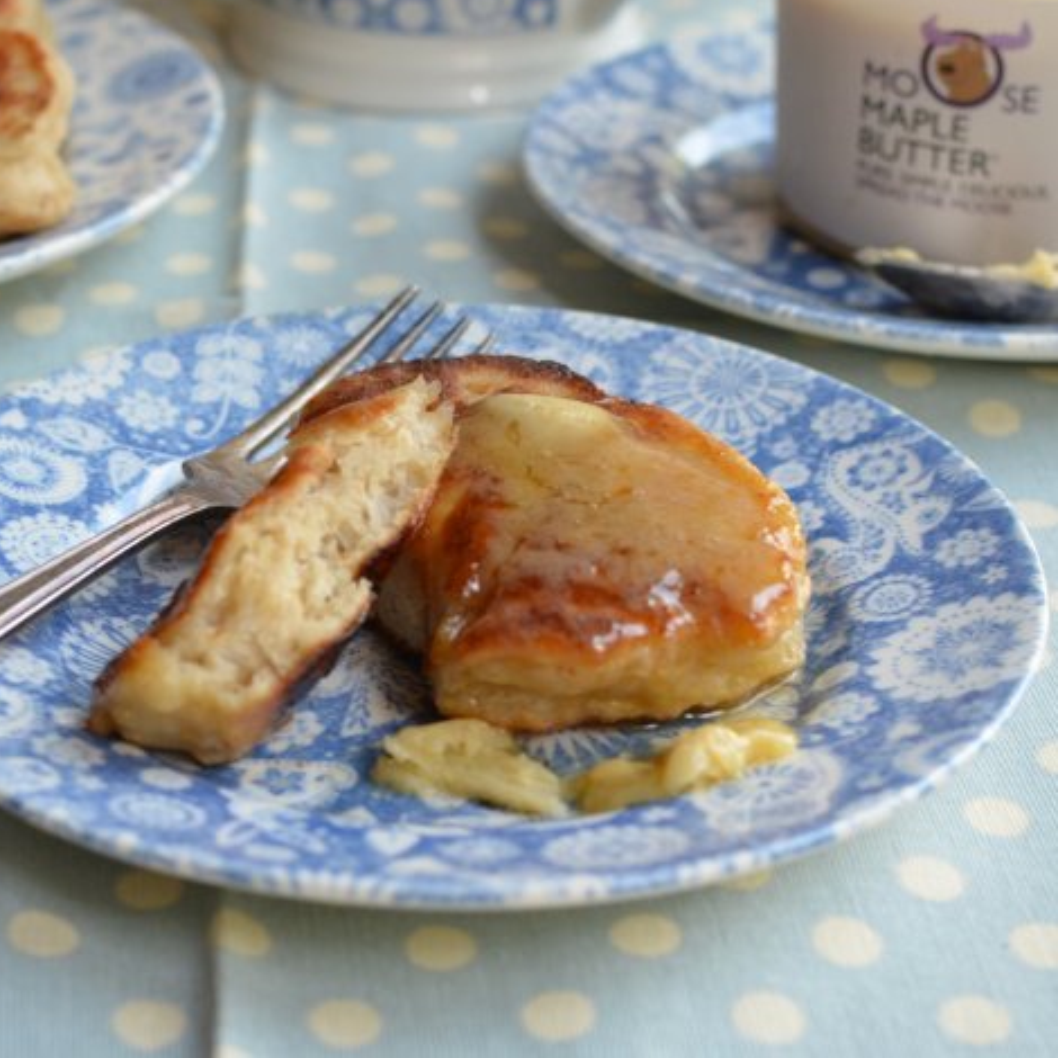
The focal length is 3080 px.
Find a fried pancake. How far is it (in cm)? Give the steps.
Position in the image: (593, 557)
Edges: (318, 408), (800, 633)
Apparent size = √((800 - 318)² + (633 - 408)²) = 532 px
Actual size ≈ 7.8 cm
Distance from the camera = focal length · actual size / apparent size = 3080 · 7.8 / 532 = 45.2 cm
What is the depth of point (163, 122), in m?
0.642
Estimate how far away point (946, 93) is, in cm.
58.3
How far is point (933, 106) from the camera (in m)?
0.586
